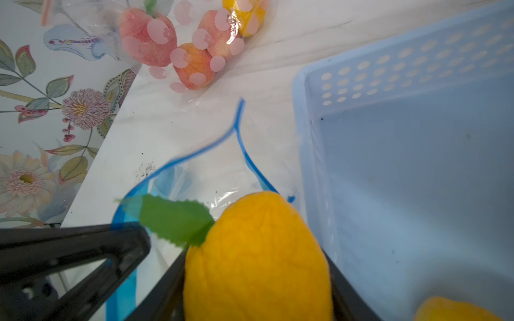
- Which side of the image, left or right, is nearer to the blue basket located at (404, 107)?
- right
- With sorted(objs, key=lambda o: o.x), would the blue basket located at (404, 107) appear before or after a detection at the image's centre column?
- after
